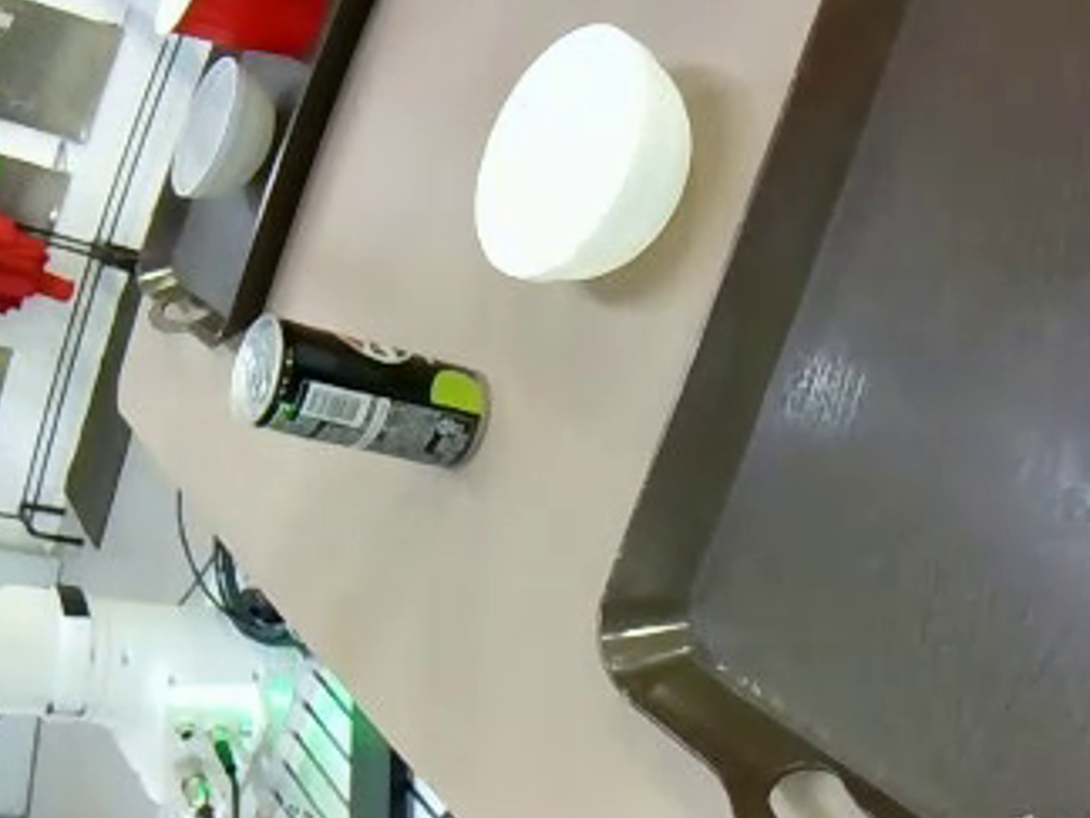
The real-world width of the can at pixel (311, 382) is close to 48 mm.
The longest measurement of the can at pixel (311, 382) is around 122 mm.
Measured from the camera, the can at pixel (311, 382) is 525 mm away.
The white bowl at pixel (587, 146) appears at a camera distance of 478 mm.
